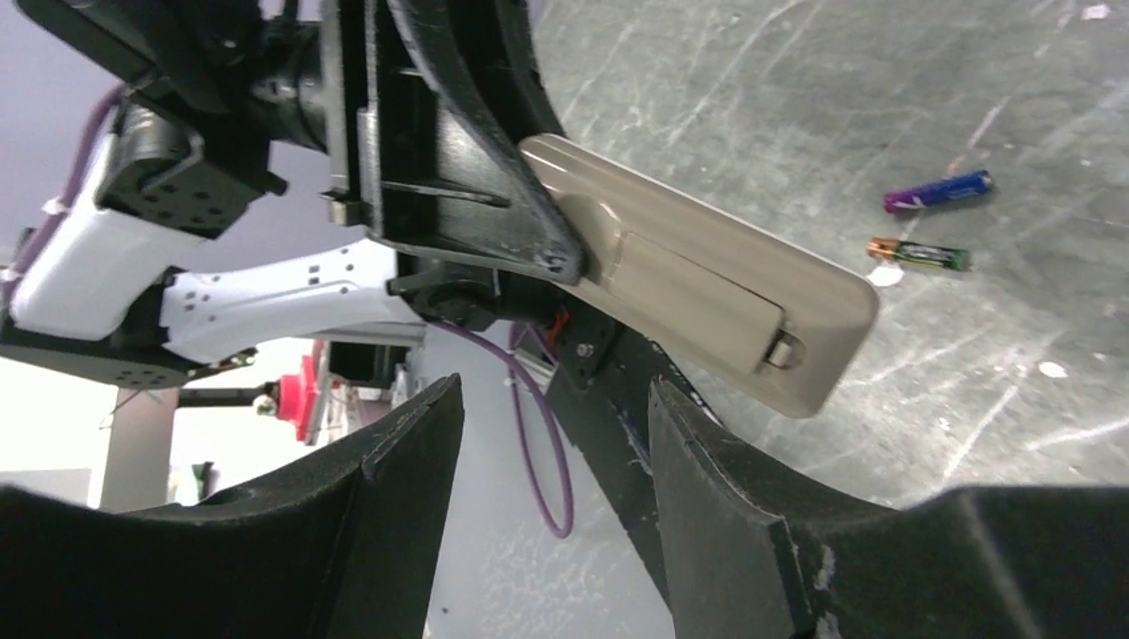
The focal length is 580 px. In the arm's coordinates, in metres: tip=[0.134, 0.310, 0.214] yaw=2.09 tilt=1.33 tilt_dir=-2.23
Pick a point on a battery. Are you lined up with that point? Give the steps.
Battery: pixel (961, 187)
Where the gripper would land, going straight down: (945, 419)
Error right in the image ≈ 0.026 m
Error up in the image ≈ 0.098 m
Image right, in the arm's axes = (cos(yaw), sin(yaw)) = (cos(2.09), sin(2.09)) = (-0.496, 0.868)
Image up, in the arm's axes = (-sin(yaw), cos(yaw)) = (-0.868, -0.496)
Move = error right × image right + error up × image up = 0.026 × (-0.496, 0.868) + 0.098 × (-0.868, -0.496) = (-0.098, -0.026) m
New position = tip + move = (0.134, 0.310) + (-0.098, -0.026) = (0.036, 0.284) m
Distance to move = √((-0.098)² + (-0.026)²) = 0.101 m
Lined up (within 0.02 m)? 0.101 ≥ 0.02, so no
